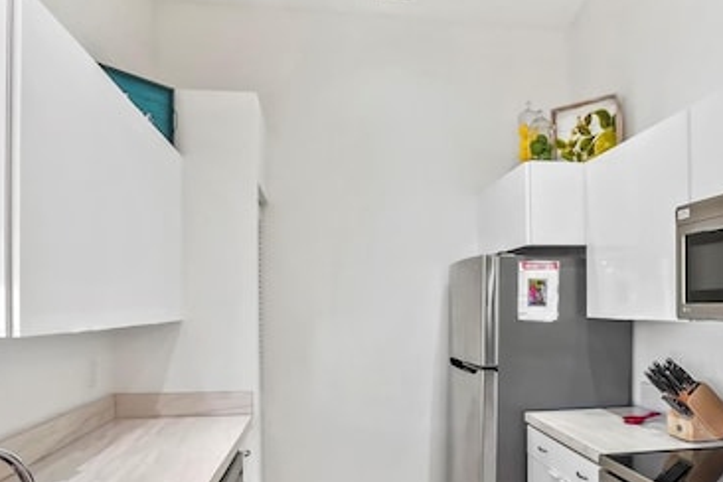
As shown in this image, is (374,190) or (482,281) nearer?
(482,281)

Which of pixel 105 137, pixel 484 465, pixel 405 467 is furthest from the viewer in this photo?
pixel 405 467

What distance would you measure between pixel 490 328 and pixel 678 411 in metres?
0.88

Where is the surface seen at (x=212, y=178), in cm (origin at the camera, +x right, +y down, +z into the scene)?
(-67, -28, 305)

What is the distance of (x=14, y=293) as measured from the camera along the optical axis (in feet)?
4.21

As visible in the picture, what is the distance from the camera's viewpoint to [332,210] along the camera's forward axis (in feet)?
11.9

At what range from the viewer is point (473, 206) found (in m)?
3.68

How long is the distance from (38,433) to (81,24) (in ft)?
4.76

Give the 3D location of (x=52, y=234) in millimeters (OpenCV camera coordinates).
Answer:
(-648, -9, 1446)

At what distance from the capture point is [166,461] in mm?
2123

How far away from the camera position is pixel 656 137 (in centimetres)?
213

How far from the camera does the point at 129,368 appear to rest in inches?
117

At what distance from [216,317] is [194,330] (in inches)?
4.5

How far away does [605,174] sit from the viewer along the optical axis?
8.25ft

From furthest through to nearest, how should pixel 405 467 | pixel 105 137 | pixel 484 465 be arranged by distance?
pixel 405 467 > pixel 484 465 > pixel 105 137

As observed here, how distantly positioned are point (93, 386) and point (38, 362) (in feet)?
1.83

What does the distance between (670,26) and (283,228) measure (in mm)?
2207

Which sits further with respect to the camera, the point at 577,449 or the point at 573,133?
the point at 573,133

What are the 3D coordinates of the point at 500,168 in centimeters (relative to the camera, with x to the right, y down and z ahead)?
(84, -43, 369)

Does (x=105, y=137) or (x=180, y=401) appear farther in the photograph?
(x=180, y=401)

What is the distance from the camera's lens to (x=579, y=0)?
355 cm

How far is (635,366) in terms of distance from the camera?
9.05 feet

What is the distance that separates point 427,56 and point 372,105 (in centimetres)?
45
